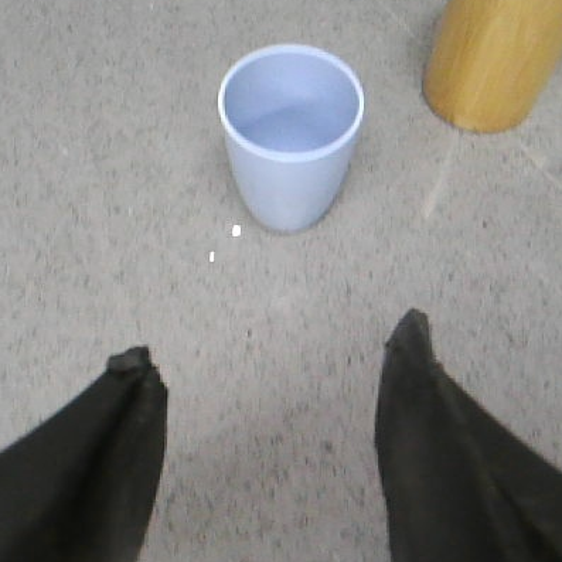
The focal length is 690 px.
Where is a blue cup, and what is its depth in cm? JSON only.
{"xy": [290, 102], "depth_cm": 42.4}
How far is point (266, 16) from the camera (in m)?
0.546
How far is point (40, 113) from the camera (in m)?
0.498
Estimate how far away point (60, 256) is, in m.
0.443
